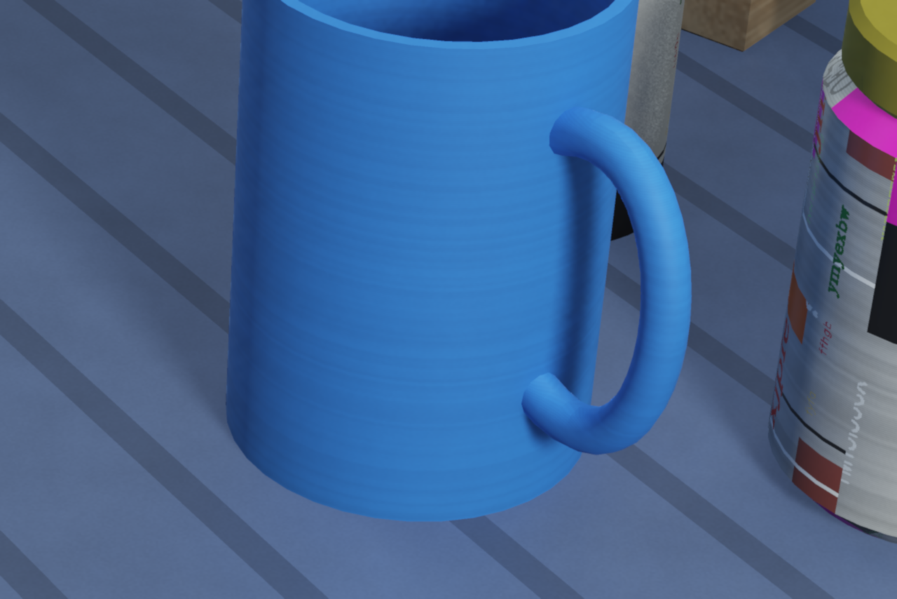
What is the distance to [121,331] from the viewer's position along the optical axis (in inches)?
27.08

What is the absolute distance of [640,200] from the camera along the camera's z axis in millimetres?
578

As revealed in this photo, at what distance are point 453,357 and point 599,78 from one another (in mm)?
65

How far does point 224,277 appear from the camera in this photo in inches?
27.99

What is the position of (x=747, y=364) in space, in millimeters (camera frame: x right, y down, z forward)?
(69, 15, 696)

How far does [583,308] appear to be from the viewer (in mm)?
628

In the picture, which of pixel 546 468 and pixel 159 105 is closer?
pixel 546 468

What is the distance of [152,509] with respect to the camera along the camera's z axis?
631 mm

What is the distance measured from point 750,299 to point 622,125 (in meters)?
0.14

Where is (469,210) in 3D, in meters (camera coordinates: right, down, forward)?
(0.004, -0.018, 0.594)

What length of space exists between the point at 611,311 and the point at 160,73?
15.6 centimetres

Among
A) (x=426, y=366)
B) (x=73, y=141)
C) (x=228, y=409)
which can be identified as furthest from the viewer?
(x=73, y=141)

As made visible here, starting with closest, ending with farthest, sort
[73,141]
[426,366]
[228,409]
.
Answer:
[426,366] < [228,409] < [73,141]

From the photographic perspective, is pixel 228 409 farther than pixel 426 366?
Yes

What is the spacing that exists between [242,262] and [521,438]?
0.07m

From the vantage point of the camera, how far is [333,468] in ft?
2.07

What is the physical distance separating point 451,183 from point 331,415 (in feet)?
0.21

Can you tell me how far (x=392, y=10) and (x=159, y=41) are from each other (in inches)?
6.63

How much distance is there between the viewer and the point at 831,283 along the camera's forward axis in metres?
0.62

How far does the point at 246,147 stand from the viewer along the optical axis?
24.24 inches

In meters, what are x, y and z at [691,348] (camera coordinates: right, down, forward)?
(0.057, 0.011, 0.700)

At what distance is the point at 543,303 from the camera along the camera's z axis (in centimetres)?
61.5
